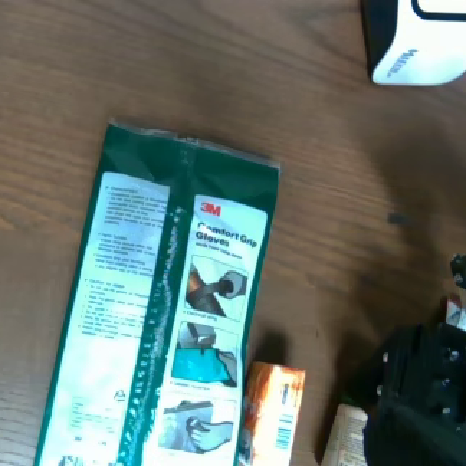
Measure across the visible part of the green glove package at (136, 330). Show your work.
Real size ≈ 13.0 cm
Opposite edges: (66, 318), (244, 351)
Size in the image = √((244 − 66)² + (351 − 318)²) = 181 px
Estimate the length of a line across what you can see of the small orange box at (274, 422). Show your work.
Real size ≈ 3.5 cm
Opposite edges: (244, 417), (295, 426)
Size in the image = √((295 − 244)² + (426 − 417)²) = 52 px
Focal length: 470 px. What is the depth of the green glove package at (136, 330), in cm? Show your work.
Depth = focal length × real size / size in the image = 470 × 13.0 / 181 = 33.8 cm
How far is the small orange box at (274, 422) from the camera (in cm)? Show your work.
Depth = focal length × real size / size in the image = 470 × 3.5 / 52 = 31.6 cm
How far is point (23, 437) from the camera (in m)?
0.344
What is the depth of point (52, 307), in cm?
36.1
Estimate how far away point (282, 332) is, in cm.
38.1
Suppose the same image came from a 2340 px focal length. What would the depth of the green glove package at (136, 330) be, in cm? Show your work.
Depth = focal length × real size / size in the image = 2340 × 13.0 / 181 = 168.1 cm
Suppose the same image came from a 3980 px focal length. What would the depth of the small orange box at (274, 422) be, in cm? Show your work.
Depth = focal length × real size / size in the image = 3980 × 3.5 / 52 = 267.9 cm
